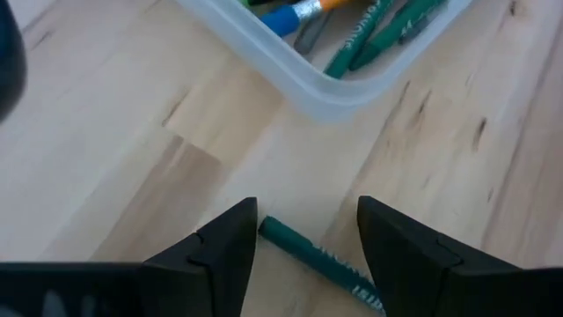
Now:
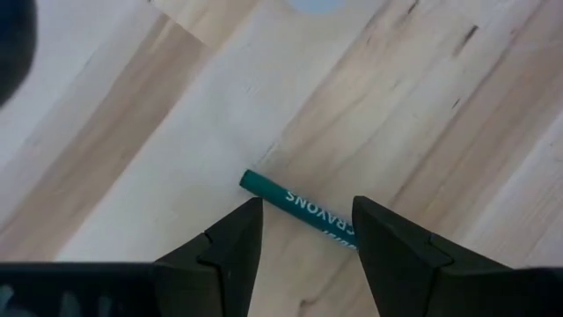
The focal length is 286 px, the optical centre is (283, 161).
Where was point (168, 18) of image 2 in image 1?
[182, 140]
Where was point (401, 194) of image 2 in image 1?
hidden
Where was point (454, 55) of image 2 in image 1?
[473, 148]
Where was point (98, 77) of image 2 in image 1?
[104, 209]
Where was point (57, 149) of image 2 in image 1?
hidden
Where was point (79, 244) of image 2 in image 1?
out of view
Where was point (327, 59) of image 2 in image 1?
[351, 165]
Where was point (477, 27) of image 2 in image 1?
[486, 120]
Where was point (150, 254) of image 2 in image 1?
out of view
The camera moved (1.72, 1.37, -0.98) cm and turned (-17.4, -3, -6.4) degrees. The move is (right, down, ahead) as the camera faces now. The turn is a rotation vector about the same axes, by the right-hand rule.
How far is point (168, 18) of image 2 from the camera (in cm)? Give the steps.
In image 1: (182, 140)
Lens distortion: small
With the camera's turn undone = (182, 140) rotated by (17.4, 3, 6.4) degrees = (200, 38)
Disparity in x = 200 - 168 = 32 px
Pixels from centre = 200 - 283 = -83 px
Depth = (focal length * move right - pixels from centre * move ahead) / disparity = (286 * 1.72 - (-83) * (-0.98)) / 32 = (491.92 - 81.34) / 32 = 410.58 / 32 = 12.8 cm
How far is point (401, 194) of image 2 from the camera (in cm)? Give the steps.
In image 1: hidden, so can't triangulate
Depth by eye: about 12.1 cm
